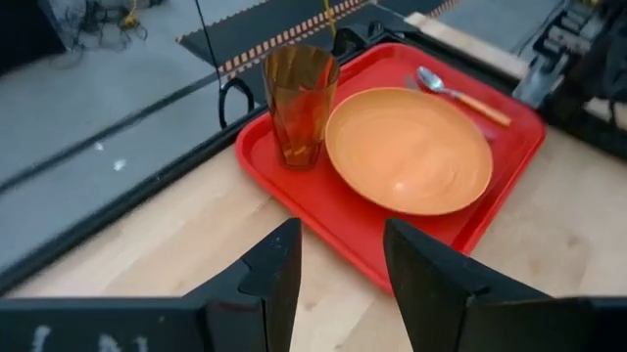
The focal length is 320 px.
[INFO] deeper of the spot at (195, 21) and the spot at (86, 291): The spot at (195, 21)
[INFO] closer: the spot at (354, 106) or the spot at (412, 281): The spot at (412, 281)
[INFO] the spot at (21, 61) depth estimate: 176.8 cm
